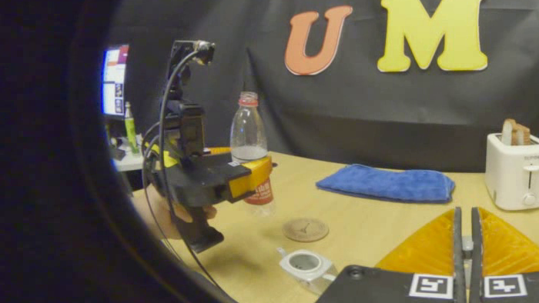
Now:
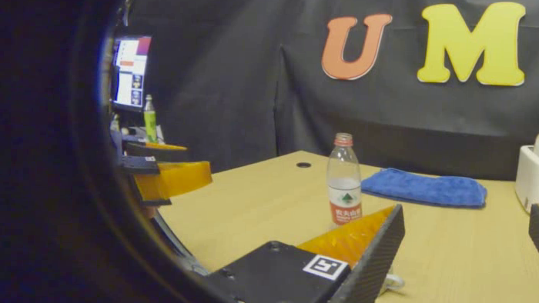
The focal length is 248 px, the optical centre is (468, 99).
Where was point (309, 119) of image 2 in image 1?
[277, 119]
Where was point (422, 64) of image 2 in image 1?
[382, 53]
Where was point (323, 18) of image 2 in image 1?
[286, 15]
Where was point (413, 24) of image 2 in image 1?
[373, 13]
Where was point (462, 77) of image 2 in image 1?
[423, 64]
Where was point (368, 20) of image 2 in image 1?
[329, 13]
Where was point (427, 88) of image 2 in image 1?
[388, 78]
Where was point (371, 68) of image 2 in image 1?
[332, 61]
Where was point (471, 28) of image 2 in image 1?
[430, 13]
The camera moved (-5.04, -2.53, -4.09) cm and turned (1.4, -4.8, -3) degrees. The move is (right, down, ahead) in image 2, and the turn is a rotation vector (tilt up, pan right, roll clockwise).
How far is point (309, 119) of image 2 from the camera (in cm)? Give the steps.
Same point in image 1: (277, 119)
Lens distortion: too large to triangulate
Estimated depth ≈ 90.3 cm
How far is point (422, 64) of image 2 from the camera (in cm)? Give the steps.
Same point in image 1: (382, 53)
Lens distortion: too large to triangulate
Estimated depth ≈ 82.3 cm
